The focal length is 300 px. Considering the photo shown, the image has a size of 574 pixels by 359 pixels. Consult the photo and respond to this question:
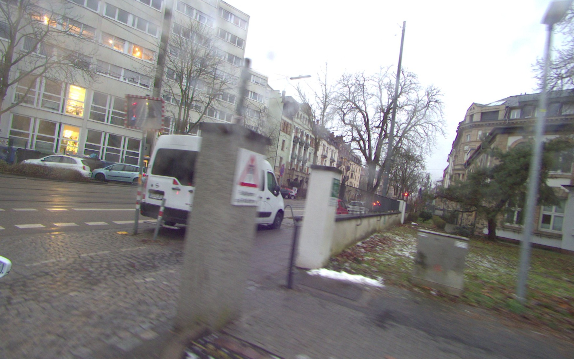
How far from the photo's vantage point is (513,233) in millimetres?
18902

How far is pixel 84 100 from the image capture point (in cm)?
2888

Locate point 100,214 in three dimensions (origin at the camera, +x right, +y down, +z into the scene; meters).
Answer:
(-5.66, 0.77, 8.86)

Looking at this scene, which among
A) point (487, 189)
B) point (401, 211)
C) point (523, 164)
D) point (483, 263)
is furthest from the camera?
point (401, 211)

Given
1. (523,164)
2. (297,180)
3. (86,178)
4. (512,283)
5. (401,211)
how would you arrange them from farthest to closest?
(297,180) → (401,211) → (86,178) → (523,164) → (512,283)

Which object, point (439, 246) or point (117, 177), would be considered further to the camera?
point (117, 177)

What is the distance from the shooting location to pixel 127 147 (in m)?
31.5

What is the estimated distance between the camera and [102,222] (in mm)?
7921

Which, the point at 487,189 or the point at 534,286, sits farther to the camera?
the point at 487,189

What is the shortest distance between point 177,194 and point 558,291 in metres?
8.71

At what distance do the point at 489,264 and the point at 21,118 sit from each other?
35.5 meters

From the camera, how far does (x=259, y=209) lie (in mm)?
3081

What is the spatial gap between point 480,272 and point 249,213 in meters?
6.84

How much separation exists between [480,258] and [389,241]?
9.86 ft

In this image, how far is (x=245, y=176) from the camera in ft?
9.29

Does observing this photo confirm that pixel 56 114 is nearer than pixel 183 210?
No

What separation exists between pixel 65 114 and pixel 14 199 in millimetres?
24168

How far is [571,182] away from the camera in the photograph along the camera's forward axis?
18365 mm

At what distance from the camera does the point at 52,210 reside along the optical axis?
824 centimetres

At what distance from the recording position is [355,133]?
32.5 m

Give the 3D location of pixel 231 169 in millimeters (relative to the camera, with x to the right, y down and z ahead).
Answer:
(-518, -157, 2692)

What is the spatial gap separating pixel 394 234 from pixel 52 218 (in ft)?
38.7

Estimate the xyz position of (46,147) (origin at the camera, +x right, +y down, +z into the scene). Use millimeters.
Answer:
(-22517, -3574, 27514)
